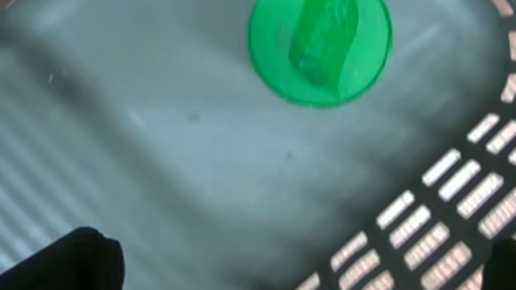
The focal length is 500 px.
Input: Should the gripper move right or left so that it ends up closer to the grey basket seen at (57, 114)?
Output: Left.
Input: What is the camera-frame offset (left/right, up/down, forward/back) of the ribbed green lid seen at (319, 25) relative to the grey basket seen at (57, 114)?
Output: Right 15.3 centimetres / up 4.5 centimetres / back 7.7 centimetres.
